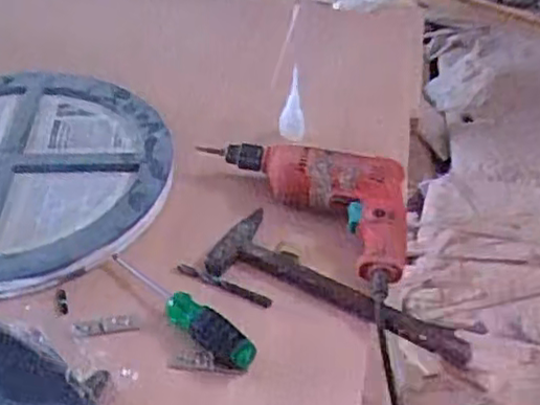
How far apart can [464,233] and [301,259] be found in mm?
1323

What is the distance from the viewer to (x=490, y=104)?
96.53 inches

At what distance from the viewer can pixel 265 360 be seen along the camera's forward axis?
721mm

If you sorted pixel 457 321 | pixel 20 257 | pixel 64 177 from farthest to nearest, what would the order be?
pixel 457 321, pixel 64 177, pixel 20 257

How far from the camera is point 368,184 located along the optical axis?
31.72 inches

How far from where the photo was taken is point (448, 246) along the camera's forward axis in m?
1.973

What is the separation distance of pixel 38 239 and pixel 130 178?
14.1 cm

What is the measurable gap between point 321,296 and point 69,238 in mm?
280

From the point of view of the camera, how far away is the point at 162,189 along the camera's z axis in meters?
0.876

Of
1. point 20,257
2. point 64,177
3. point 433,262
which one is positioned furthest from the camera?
point 433,262

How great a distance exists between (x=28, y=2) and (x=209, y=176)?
2.733 feet

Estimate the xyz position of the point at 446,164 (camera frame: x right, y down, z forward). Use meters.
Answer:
(0.547, -0.118, 2.263)

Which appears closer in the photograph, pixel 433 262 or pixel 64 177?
pixel 64 177

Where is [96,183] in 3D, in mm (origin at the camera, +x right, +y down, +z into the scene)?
(-212, -23, 860)

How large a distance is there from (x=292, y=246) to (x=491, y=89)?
6.237 ft

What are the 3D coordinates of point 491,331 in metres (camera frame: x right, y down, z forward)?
(0.528, 0.308, 1.752)

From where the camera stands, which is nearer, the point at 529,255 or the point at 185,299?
the point at 185,299

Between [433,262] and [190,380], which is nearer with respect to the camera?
[190,380]

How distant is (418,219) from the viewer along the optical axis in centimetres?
207.7

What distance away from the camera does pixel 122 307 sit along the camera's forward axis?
0.728 metres

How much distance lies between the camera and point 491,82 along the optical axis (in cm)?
251.2

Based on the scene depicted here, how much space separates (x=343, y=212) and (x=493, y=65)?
1931mm

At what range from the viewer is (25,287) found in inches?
29.29
